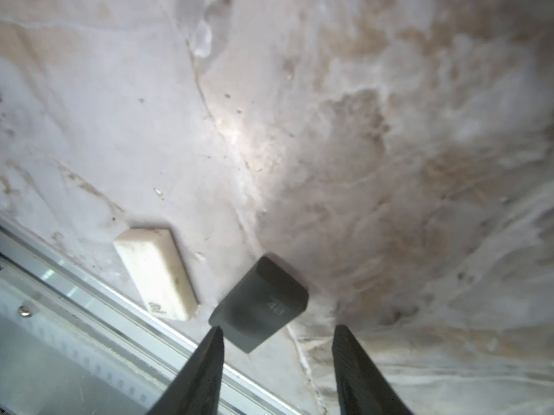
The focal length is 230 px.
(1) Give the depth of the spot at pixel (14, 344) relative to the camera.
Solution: 232 mm.
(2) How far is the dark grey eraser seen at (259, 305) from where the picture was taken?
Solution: 96 mm.
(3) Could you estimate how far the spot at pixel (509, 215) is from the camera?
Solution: 64 mm.
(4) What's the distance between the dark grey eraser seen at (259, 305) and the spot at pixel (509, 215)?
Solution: 86 mm.
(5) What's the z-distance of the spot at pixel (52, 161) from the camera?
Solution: 106 mm.
